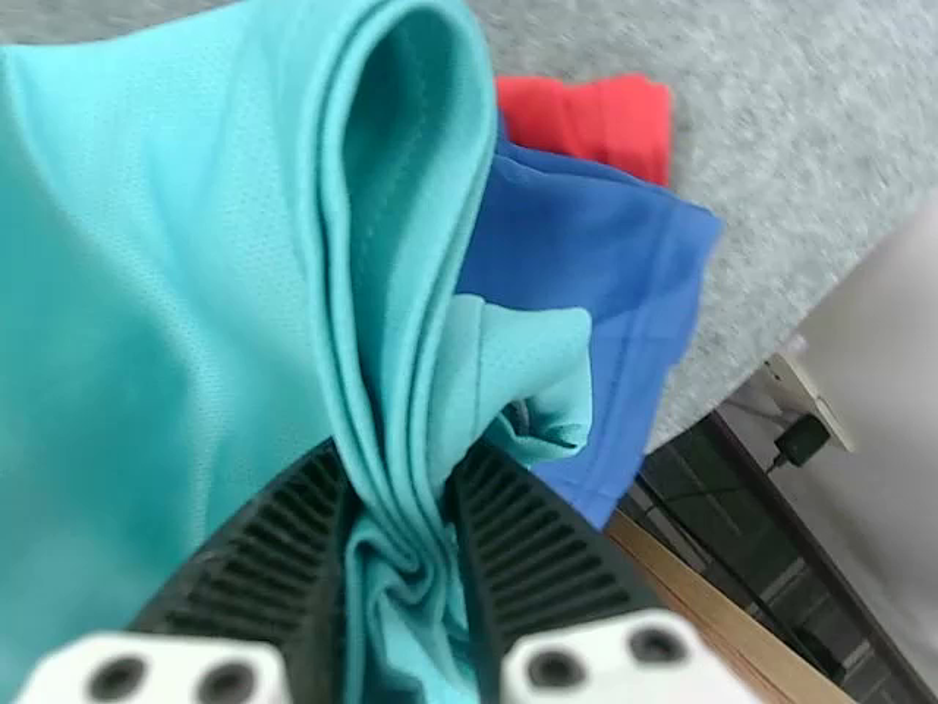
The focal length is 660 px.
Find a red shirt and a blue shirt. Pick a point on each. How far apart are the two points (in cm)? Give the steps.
Red shirt: at (588, 119), depth ≈ 23.9 cm
Blue shirt: at (600, 279), depth ≈ 23.9 cm
Difference across the image ≈ 5.7 cm
Depth difference = 23.9 - 23.9 = 0.0 cm
Total distance = √(difference across the image² + depth difference²) = √(5.7² + 0.0²) = 5.7 cm
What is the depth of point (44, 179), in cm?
14.0
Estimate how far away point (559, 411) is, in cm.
13.8
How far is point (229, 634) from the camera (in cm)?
7.8
